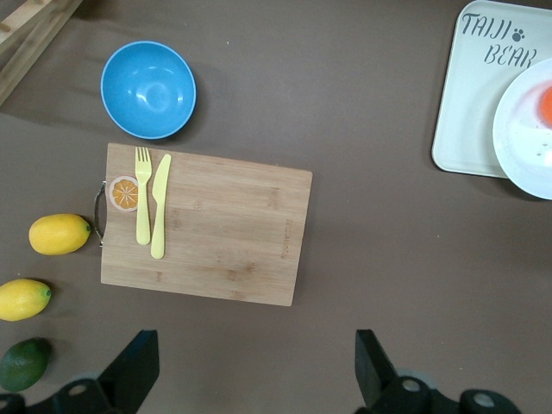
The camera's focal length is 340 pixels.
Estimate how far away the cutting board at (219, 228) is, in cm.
55.6
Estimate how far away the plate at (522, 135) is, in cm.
55.1
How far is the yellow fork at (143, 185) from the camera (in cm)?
55.0
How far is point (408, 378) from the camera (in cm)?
10.9
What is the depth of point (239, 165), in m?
0.537
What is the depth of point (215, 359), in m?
0.608
